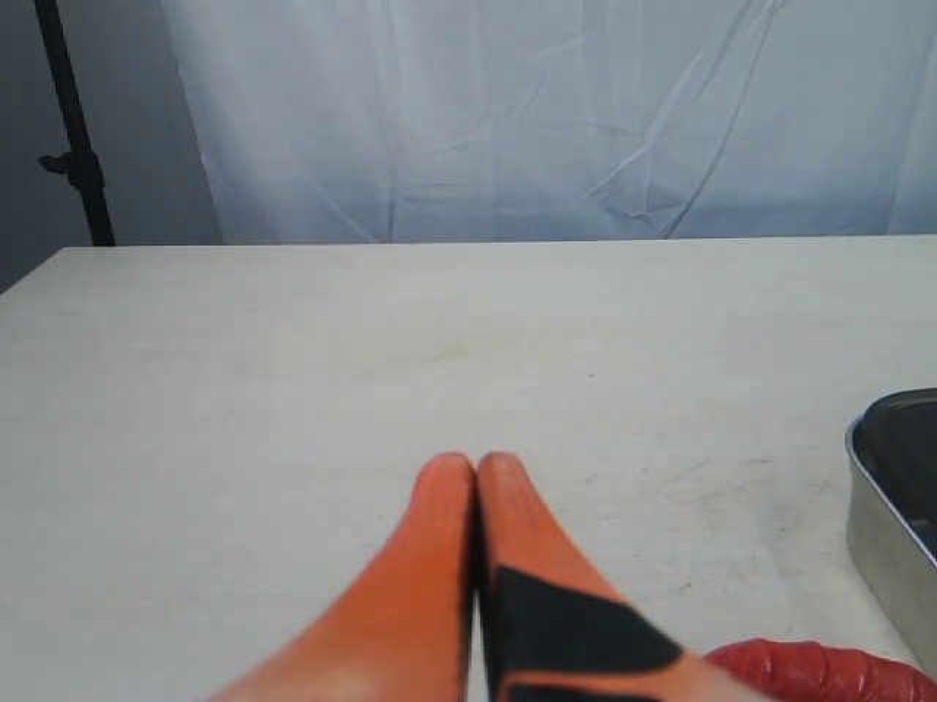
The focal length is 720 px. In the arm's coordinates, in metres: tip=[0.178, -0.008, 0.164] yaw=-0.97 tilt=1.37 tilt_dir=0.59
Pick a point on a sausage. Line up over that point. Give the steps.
Sausage: at (813, 677)
Spot straight below the gripper: below the image
Offset right in the image ≈ 0.128 m
Offset up in the image ≈ 0.070 m
Image right, in the arm's axes = (cos(yaw), sin(yaw)) = (cos(-0.97), sin(-0.97)) = (0.565, -0.825)
Image up, in the arm's axes = (-sin(yaw), cos(yaw)) = (0.825, 0.565)
Move = offset right · image right + offset up · image up = 0.128 · (0.565, -0.825) + 0.070 · (0.825, 0.565) = (0.130, -0.066) m
Target = tip + move = (0.178, -0.008) + (0.130, -0.066) = (0.308, -0.074) m
Length of the move = √(0.130² + (-0.066)²) = 0.146 m
Lined up to begin with (within 0.02 m)? 0.146 ≥ 0.02, so no
